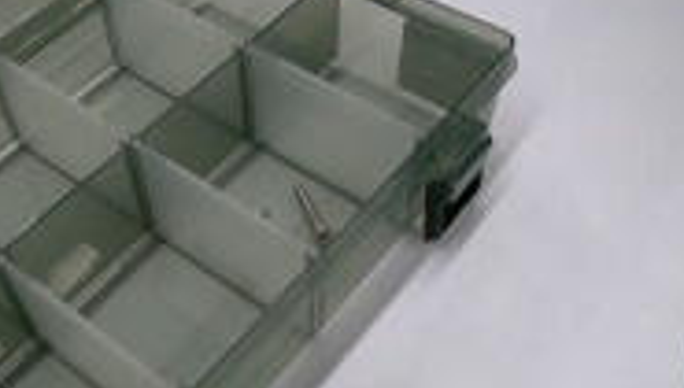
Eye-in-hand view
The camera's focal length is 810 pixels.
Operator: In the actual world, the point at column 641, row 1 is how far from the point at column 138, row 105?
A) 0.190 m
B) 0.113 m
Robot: A
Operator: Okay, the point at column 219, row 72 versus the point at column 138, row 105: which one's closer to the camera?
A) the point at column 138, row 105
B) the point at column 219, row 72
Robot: B
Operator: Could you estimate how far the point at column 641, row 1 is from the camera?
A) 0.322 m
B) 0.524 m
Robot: A
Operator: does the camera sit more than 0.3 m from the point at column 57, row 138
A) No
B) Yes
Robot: A
